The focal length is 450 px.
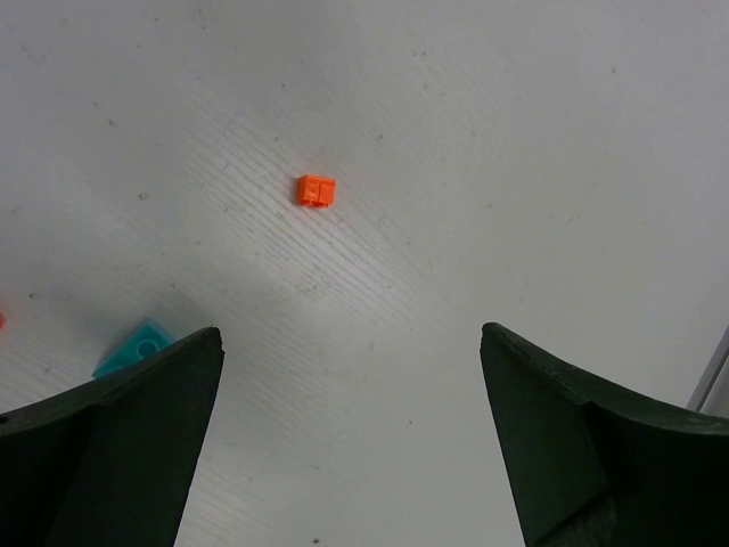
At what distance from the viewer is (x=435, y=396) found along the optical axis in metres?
0.287

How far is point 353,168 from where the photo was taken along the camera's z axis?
252 millimetres

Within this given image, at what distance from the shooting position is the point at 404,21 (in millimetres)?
258

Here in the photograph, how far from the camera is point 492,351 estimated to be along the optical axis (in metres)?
0.134

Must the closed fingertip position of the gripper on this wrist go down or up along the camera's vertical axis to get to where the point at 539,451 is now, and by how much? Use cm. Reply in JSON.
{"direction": "down", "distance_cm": 2.0}

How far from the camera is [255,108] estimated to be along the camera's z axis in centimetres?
22.8

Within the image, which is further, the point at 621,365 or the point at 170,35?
the point at 621,365

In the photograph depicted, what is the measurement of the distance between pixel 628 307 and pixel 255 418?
0.298 m

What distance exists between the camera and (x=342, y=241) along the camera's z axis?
252 millimetres

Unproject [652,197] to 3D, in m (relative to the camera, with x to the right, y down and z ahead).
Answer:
(0.230, -0.064, 0.360)

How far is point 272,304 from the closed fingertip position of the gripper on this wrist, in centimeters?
10.0

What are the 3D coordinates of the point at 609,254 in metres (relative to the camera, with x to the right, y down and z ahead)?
(0.187, -0.017, 0.344)

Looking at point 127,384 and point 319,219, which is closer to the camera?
point 127,384

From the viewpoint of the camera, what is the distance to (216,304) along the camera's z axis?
0.227 metres

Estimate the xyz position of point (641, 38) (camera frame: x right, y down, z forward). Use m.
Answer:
(0.211, -0.183, 0.342)

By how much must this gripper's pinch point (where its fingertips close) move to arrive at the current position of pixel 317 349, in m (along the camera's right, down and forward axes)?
(-0.022, 0.021, 0.102)

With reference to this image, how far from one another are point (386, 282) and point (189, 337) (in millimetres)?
150

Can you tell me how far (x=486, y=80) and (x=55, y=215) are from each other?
9.90 inches

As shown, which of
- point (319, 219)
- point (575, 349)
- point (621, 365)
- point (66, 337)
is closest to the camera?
point (66, 337)

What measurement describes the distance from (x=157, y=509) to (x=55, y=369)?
0.440 ft

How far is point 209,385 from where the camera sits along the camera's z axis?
5.38 inches

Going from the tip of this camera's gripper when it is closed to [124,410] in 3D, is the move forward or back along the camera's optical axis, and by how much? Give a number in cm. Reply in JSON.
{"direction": "back", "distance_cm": 6.0}

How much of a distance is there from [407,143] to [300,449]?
0.186 metres

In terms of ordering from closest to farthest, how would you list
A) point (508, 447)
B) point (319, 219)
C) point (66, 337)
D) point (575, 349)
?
point (508, 447), point (66, 337), point (319, 219), point (575, 349)

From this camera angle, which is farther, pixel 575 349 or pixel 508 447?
pixel 575 349

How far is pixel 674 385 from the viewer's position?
39.2cm

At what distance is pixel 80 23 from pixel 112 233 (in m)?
0.092
